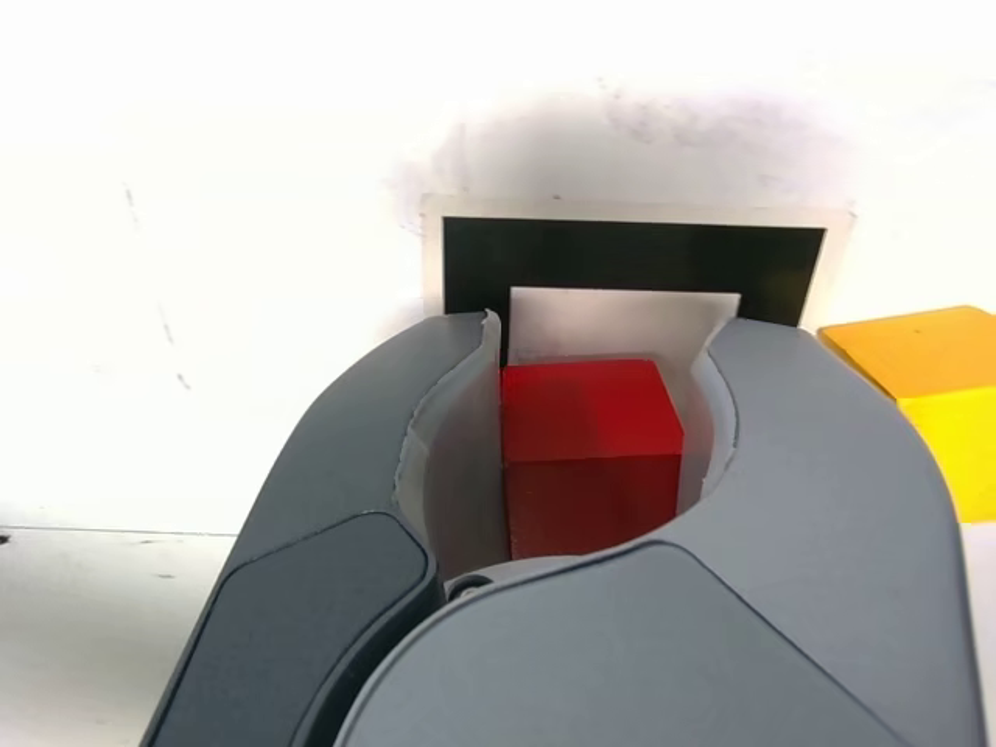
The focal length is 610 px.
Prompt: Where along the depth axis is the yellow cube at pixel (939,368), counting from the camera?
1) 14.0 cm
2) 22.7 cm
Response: 1) 14.0 cm

